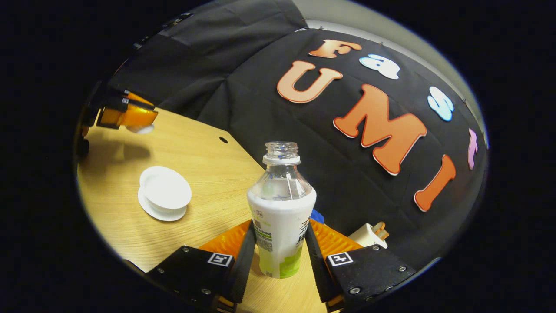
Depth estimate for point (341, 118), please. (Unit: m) The camera is 0.489 metres from point (341, 118).
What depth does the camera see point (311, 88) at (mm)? It's 549 millimetres away.
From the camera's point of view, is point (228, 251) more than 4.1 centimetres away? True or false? true
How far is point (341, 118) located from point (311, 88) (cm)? Estimated: 21.7 centimetres.
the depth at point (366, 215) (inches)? It's roughly 17.0 inches from the lens.
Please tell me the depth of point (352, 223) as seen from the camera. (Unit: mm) I'd estimate 455 millimetres.
